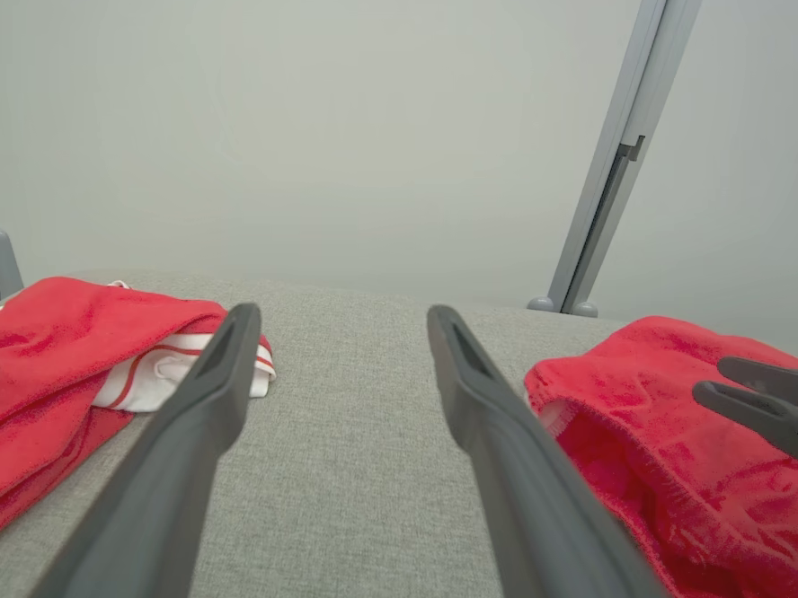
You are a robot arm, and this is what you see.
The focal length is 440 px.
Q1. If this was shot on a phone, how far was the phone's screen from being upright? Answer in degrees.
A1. 30

